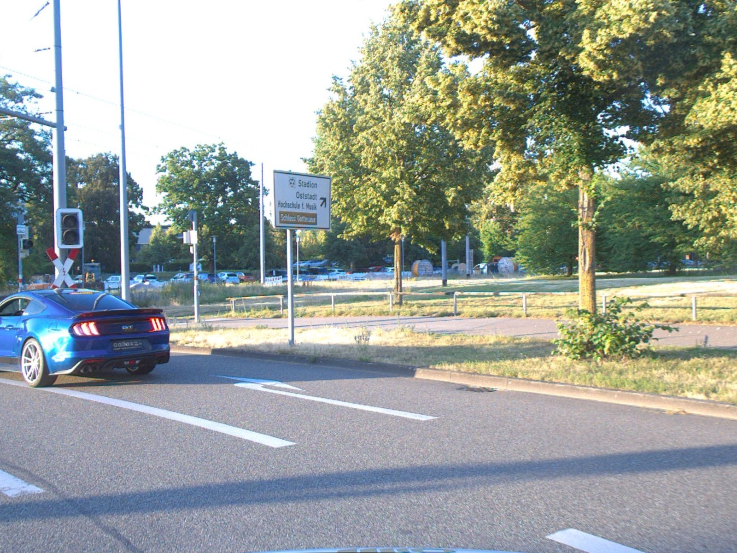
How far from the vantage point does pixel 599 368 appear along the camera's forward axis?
10769 millimetres

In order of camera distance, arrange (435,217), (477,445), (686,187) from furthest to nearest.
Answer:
(435,217)
(686,187)
(477,445)

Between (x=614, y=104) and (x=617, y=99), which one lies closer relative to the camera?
(x=614, y=104)

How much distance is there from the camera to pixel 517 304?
79.2 ft

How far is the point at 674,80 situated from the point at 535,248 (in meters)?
46.1

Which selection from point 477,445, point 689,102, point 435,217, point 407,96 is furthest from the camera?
point 435,217

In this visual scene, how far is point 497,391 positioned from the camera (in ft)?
31.7

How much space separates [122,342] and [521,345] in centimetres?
758

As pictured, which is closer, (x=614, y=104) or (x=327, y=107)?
(x=614, y=104)

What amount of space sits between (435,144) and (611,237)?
2843 centimetres

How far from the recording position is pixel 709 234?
19.4 m

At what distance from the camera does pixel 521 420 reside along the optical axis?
25.2ft

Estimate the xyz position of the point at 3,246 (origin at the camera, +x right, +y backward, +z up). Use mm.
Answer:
(-20831, -42165, 1650)

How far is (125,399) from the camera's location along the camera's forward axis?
9.32m

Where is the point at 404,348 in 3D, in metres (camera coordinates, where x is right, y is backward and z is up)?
(0.70, -14.49, -1.33)

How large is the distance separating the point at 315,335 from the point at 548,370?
298 inches

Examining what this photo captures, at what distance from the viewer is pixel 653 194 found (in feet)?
159

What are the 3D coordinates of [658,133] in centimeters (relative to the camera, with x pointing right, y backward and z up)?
(520, -1340, 244)

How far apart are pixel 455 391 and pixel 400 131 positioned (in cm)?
1449

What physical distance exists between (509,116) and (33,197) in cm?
3949

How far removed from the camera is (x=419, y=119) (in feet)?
44.1

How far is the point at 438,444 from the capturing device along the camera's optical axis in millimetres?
6698

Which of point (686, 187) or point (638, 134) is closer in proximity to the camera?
point (638, 134)
